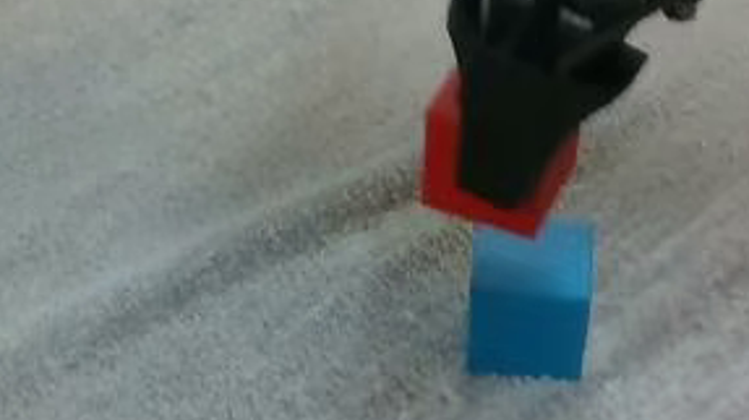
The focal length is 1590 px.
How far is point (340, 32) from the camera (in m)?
0.669
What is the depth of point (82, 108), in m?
0.639
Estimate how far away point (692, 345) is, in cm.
52.8
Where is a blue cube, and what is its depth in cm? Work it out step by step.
Location: (531, 285)
Edge pixels: (470, 294), (589, 301)
Apparent size = sqrt((589 - 470)^2 + (301 - 294)^2) = 119 px
Physical size: about 3.8 cm
Depth = focal length * physical size / apparent size = 1590 * 3.8 / 119 = 50.8 cm
